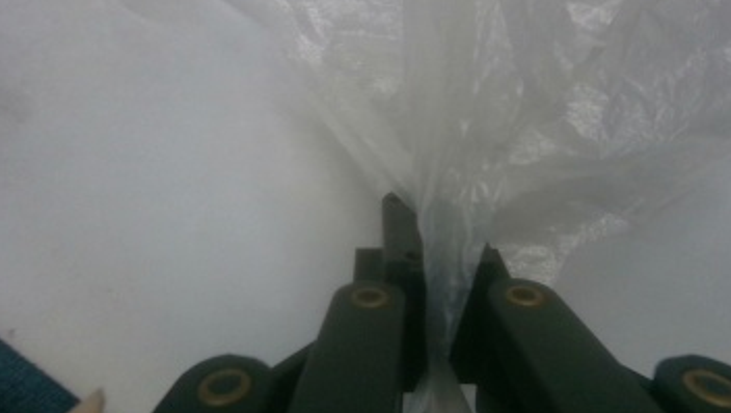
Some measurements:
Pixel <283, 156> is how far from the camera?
0.129 m
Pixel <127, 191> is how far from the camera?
0.128 m
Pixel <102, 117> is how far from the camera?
0.134 m
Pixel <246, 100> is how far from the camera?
0.134 m
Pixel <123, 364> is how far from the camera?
0.120 m
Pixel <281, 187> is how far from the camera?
0.127 m
